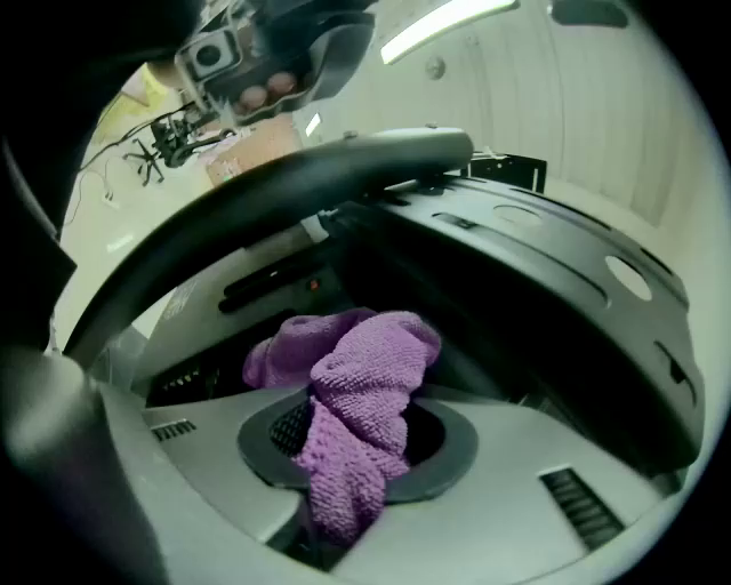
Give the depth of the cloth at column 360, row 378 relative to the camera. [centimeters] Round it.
I'd estimate 7 centimeters.
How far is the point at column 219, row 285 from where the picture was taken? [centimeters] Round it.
That's 20 centimeters.
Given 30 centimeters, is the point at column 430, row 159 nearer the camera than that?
Yep.
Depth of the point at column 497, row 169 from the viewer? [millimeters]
Its depth is about 339 millimeters.
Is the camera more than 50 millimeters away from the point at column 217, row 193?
Yep.
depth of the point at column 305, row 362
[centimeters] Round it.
Maybe 11 centimeters.
